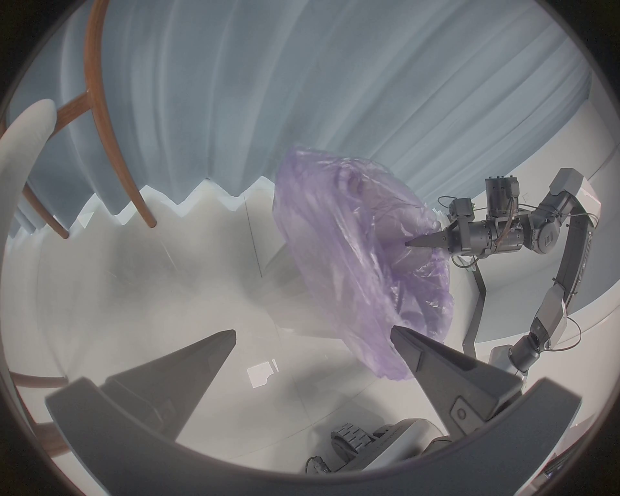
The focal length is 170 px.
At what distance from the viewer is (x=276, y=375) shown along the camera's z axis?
0.371m

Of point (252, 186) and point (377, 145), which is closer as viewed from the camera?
point (377, 145)

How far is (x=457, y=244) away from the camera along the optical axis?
0.204 m

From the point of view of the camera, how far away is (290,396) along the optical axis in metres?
0.356

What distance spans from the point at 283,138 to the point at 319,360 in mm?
660

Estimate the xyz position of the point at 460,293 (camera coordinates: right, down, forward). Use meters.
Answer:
(1.243, 0.369, 1.066)

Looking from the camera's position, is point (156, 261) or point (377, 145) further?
point (377, 145)

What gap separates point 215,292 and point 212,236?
17.1 cm

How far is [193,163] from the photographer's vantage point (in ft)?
1.240

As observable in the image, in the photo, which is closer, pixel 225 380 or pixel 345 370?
pixel 225 380

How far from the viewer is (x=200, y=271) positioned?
0.407 meters

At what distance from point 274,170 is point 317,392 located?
72.5 cm

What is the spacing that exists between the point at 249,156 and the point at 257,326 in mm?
448

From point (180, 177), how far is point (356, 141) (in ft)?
1.823

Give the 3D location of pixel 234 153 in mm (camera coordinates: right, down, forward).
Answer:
(-196, -247, 377)

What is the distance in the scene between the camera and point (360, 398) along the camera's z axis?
41.7 cm

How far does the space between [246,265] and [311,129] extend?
424mm

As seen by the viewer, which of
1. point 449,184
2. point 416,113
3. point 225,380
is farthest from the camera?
point 449,184

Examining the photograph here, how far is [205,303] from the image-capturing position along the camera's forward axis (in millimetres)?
380

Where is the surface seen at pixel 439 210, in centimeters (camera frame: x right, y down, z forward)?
(132.3, -39.5, 142.0)

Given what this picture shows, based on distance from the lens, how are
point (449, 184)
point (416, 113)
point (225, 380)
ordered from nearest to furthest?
1. point (225, 380)
2. point (416, 113)
3. point (449, 184)

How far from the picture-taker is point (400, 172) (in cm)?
68.8

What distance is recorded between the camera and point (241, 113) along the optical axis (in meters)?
0.285
